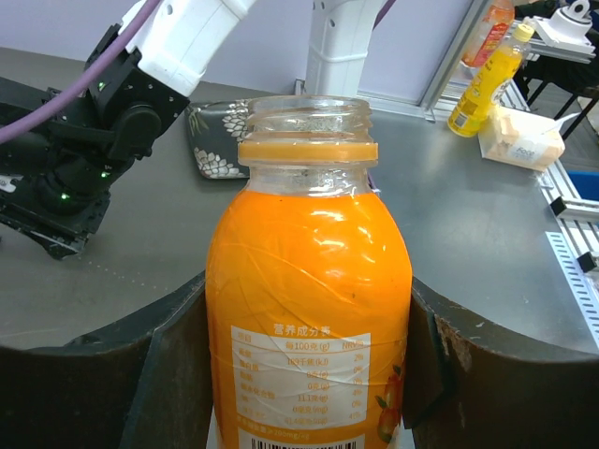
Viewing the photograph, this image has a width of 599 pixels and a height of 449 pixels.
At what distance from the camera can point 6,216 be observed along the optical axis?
0.36 metres

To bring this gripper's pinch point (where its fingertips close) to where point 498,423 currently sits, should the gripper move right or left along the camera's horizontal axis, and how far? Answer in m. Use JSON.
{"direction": "right", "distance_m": 0.032}

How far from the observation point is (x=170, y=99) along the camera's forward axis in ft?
1.00

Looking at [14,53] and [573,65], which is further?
[573,65]

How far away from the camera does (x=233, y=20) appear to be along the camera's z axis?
0.29 m

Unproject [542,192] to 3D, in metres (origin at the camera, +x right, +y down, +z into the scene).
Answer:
(0.482, -0.067, 0.733)

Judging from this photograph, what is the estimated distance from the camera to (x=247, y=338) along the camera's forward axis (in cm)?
9.1

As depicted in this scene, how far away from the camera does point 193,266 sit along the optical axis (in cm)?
49.6

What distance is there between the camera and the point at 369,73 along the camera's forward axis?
77.5 centimetres

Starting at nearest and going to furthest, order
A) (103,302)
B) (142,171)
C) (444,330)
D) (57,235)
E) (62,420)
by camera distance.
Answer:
(62,420) → (444,330) → (57,235) → (103,302) → (142,171)

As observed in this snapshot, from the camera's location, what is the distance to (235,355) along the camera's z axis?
0.09m

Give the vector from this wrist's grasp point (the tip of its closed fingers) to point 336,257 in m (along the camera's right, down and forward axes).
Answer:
(0.007, -0.011, -0.062)

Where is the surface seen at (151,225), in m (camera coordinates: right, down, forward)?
(-0.219, 0.001, 0.520)

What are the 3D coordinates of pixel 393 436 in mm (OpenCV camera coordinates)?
(26, 61, 105)

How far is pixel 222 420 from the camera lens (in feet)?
0.35

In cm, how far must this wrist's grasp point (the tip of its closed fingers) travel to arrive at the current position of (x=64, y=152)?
26.8

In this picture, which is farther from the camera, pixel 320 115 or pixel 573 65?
pixel 573 65

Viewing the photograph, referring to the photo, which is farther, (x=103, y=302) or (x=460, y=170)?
(x=460, y=170)

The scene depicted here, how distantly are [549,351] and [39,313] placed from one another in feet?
1.67

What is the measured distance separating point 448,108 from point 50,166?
0.80m

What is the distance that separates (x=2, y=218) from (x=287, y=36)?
57.8cm

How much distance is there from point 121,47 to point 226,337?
0.890ft

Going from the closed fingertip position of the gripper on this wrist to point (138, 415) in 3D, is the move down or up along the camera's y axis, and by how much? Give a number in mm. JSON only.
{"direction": "down", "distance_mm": 18}

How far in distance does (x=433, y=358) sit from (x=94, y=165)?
1.089 ft

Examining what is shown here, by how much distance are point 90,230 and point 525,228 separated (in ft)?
2.27

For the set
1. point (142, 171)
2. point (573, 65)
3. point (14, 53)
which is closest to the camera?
point (142, 171)

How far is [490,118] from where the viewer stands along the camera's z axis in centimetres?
74.1
